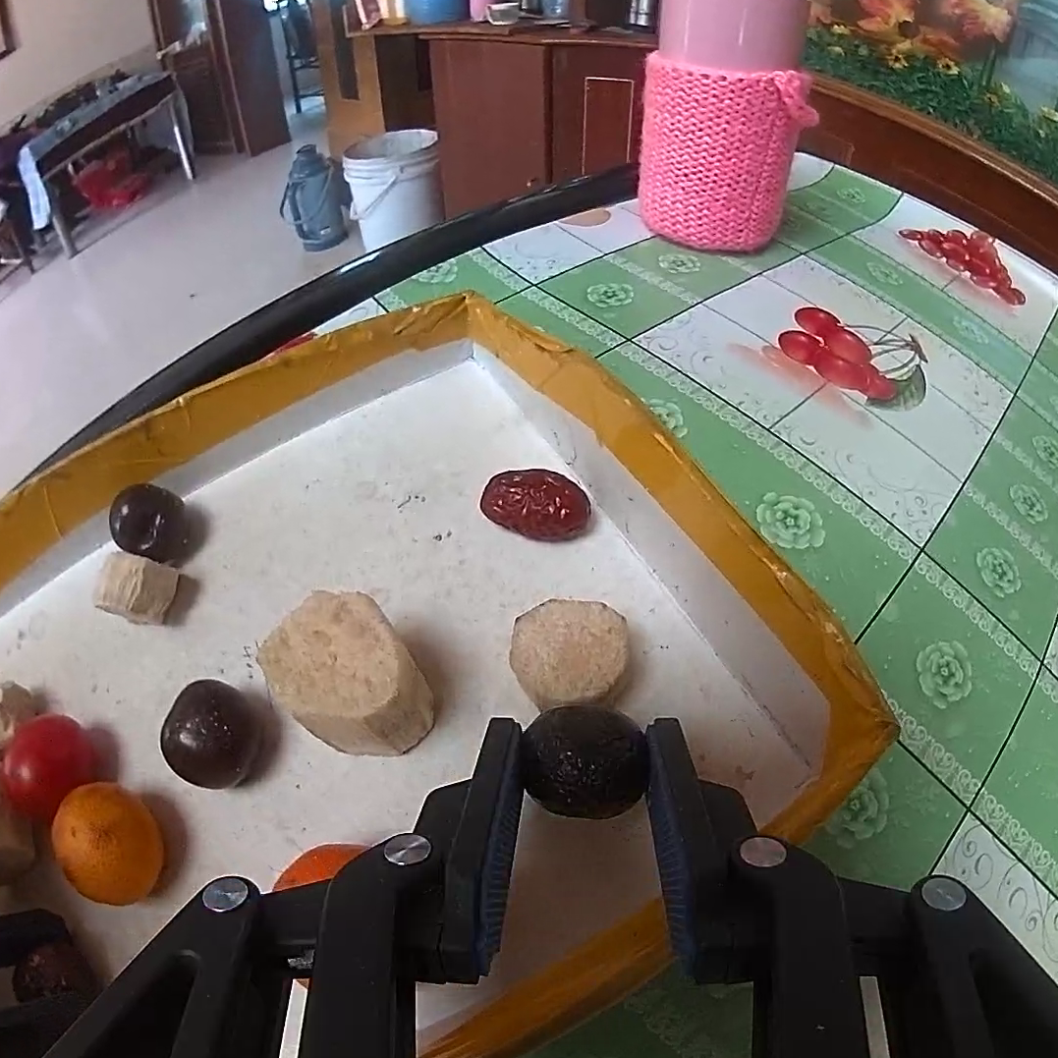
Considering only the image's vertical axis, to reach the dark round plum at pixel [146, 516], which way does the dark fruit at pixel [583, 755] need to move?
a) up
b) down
a)

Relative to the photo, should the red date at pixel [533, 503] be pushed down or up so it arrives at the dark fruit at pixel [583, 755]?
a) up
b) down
b)

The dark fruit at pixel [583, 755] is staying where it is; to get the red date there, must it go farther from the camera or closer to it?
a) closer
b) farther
a)

